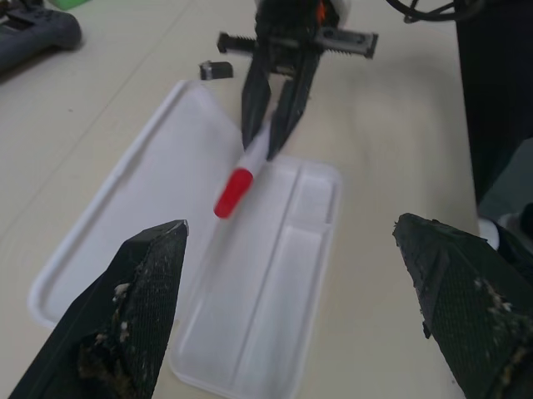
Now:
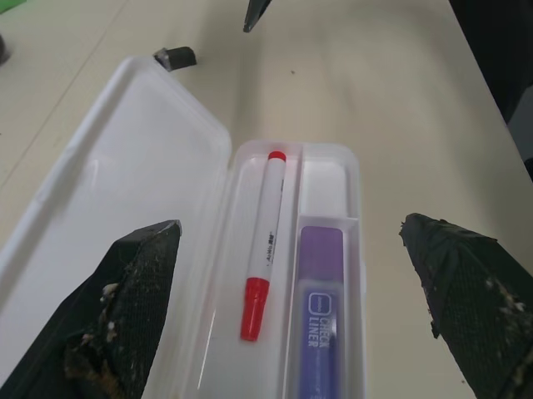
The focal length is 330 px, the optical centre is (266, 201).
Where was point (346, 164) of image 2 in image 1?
[334, 182]
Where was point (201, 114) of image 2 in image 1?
[228, 126]
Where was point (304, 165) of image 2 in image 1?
[301, 178]
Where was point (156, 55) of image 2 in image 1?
[201, 65]
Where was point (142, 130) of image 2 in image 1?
[183, 134]
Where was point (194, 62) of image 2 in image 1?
[231, 76]
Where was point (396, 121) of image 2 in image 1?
[383, 154]
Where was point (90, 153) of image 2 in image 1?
[147, 148]
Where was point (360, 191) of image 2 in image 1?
[340, 205]
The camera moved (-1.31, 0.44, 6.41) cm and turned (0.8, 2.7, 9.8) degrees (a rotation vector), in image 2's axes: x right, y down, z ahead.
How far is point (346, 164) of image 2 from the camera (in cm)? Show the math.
Match in image 1: (334, 182)
Lens distortion: small
Corrected for the turn = (334, 182) rotated by (-0.8, -2.7, -9.8) degrees = (314, 177)
Shift in x = 314 - 346 = -32 px
Pixels from centre = 314 - 266 = 48 px
Depth = (focal length * move right - pixels from centre * move ahead) / shift = (330 * (-1.31) - 48 * 6.41) / (-32) = (-432.3 - 307.68) / (-32) = -739.98 / (-32) = 23.1 cm
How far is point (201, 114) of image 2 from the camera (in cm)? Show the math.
Match in image 1: (228, 126)
Lens distortion: small
Corrected for the turn = (228, 126) rotated by (-0.8, -2.7, -9.8) degrees = (200, 139)
Shift in y = 139 - 114 = 25 px
Pixels from centre = 139 - 201 = -62 px
Depth = (focal length * move down - pixels from centre * move ahead) / shift = (330 * 0.44 - (-62) * 6.41) / 25 = (145.2 - (-397.42)) / 25 = 542.62 / 25 = 21.7 cm
